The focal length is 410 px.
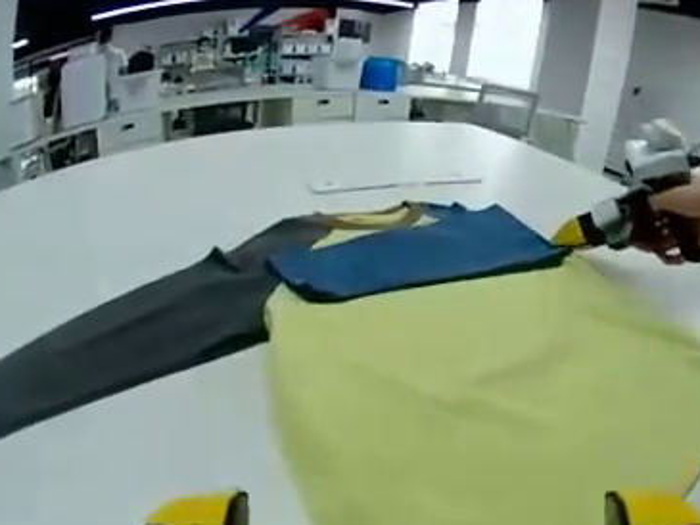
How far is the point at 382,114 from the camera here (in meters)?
2.553

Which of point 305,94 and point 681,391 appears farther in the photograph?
point 305,94

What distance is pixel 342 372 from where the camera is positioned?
25.2 centimetres

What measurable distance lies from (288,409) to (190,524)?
14.6cm

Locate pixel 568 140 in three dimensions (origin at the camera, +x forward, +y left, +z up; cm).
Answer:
(345.9, -207.7, 129.0)

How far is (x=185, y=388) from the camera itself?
0.796 feet

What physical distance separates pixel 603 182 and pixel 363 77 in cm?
220.2

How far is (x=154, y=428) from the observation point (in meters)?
0.212

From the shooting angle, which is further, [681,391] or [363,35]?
[363,35]

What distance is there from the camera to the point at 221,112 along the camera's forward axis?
309.4 centimetres

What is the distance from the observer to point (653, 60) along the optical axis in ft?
11.747

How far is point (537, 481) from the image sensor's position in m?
0.175

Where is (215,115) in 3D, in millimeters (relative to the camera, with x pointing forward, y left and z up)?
(3086, 1139, 1232)

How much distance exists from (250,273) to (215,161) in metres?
0.488

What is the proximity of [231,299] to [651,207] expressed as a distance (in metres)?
0.412

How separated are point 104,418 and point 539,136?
3.916 meters

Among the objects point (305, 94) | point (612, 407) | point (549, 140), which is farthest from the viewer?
point (549, 140)

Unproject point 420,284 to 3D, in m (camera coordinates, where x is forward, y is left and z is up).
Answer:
(0.347, -0.061, -0.019)

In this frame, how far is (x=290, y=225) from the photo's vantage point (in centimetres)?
45.0

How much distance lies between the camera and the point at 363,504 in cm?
17.1

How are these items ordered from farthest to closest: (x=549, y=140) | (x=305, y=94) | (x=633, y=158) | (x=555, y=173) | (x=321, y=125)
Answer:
1. (x=549, y=140)
2. (x=305, y=94)
3. (x=321, y=125)
4. (x=555, y=173)
5. (x=633, y=158)

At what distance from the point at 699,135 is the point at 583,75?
5.270ft

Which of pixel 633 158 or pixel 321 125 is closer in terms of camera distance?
pixel 633 158
